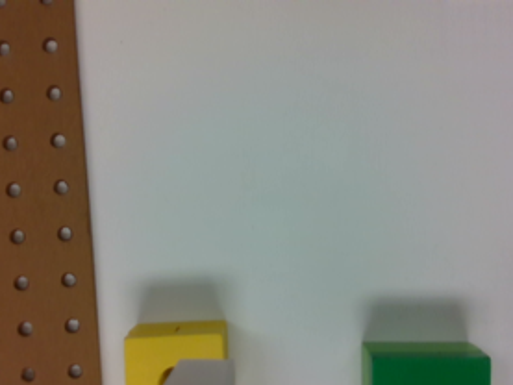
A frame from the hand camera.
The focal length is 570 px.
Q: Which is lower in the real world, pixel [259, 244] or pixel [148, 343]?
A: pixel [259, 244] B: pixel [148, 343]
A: A
